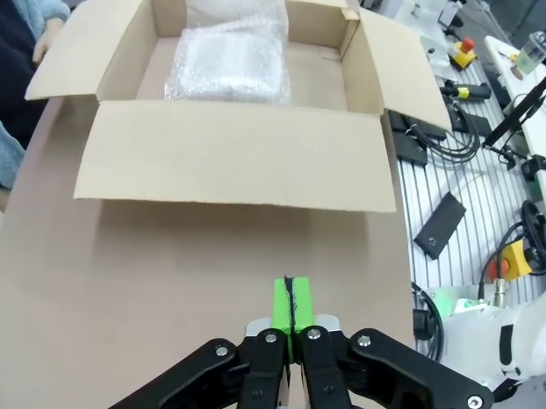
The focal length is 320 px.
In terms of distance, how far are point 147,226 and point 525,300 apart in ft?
2.59

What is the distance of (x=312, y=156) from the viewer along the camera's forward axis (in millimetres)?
327

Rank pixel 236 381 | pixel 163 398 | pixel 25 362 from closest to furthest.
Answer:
1. pixel 163 398
2. pixel 236 381
3. pixel 25 362

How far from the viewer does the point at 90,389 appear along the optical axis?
0.29 meters

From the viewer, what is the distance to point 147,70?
1.591ft

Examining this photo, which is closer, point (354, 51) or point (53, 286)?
point (53, 286)

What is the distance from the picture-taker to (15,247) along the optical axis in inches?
13.54

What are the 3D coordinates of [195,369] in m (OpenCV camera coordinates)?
(-0.024, 0.052, 0.088)

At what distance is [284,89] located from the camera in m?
0.42

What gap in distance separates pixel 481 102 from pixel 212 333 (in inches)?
36.99

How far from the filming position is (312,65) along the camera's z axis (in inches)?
20.70

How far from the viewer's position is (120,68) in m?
0.38

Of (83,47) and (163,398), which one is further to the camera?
(83,47)

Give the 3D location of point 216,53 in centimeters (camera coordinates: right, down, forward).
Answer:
(-8.2, -22.1, 42.3)

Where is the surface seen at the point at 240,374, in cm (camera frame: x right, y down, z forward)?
(-1.1, 5.7, 9.5)

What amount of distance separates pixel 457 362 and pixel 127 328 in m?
0.50

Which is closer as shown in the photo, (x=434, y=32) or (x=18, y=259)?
(x=18, y=259)

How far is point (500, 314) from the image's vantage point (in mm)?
377

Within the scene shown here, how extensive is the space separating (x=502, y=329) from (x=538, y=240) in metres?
0.35

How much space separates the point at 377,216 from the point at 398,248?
53mm

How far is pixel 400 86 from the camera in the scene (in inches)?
15.44

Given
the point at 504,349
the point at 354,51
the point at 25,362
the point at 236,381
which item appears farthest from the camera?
the point at 354,51

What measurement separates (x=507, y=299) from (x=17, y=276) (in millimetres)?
901
